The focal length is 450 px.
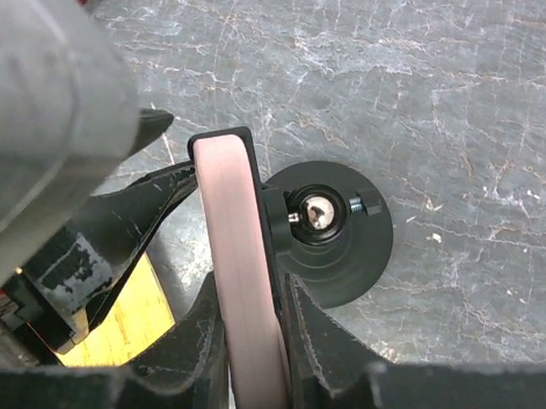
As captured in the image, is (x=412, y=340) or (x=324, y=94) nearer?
(x=412, y=340)

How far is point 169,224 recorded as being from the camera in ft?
1.217

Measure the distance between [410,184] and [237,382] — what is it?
0.915 ft

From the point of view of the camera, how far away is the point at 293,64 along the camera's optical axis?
14.67 inches

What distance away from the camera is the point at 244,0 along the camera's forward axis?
386 mm

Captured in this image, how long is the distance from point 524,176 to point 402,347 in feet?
0.510

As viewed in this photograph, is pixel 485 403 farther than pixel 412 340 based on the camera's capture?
No

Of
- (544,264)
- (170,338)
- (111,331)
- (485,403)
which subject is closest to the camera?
(485,403)

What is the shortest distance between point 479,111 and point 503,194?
0.214 feet

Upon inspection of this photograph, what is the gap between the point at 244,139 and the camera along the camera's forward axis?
11.2cm

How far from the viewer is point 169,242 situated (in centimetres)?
36.9

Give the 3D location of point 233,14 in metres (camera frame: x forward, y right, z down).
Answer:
(0.385, -0.033, -0.160)

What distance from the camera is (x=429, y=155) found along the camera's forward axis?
348 mm

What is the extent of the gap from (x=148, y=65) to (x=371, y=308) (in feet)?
0.896

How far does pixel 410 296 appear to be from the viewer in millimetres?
338

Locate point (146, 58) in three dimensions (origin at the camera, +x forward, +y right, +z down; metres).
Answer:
(0.392, -0.109, -0.126)

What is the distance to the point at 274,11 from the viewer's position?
0.381 m

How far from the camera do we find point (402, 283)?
34.0 cm

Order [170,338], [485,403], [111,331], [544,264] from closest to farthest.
[485,403] → [170,338] → [544,264] → [111,331]

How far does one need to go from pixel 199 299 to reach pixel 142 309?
249mm

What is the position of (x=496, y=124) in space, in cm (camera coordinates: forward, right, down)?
(34.4, 16.9, -6.0)

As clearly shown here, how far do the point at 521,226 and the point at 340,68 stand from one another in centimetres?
18.2

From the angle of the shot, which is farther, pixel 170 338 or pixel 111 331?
pixel 111 331
